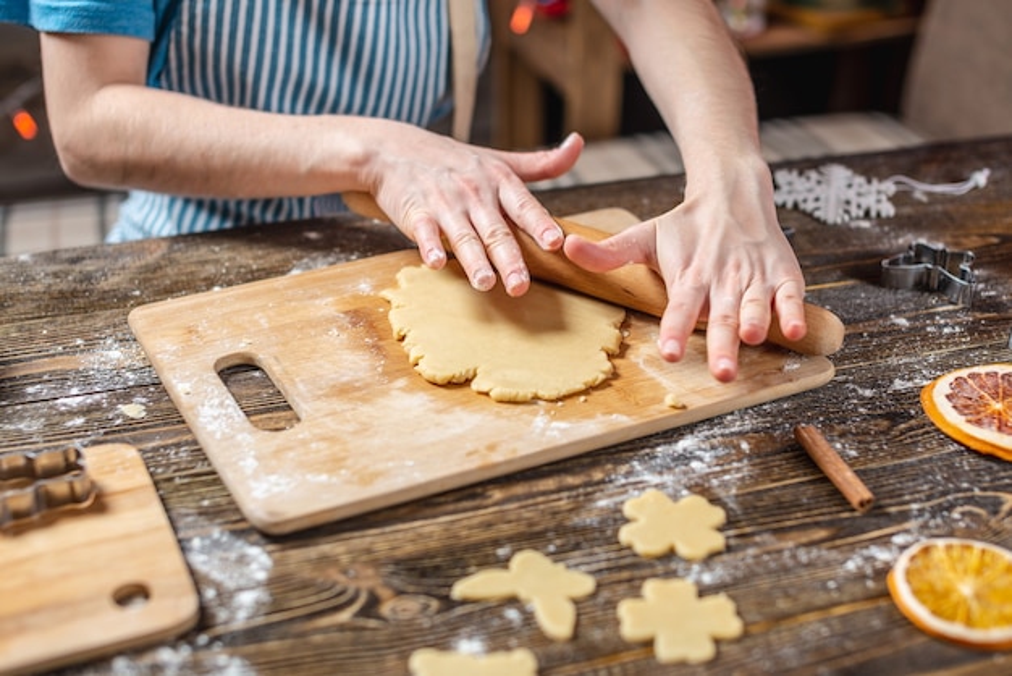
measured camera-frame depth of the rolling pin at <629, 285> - 101.5 centimeters
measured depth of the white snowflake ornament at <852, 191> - 121.4 centimeters
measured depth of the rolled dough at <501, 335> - 99.3 centimeters
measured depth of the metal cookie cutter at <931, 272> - 107.5 centimeters
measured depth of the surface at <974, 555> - 82.3 centimeters
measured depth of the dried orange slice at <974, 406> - 93.2 centimeters
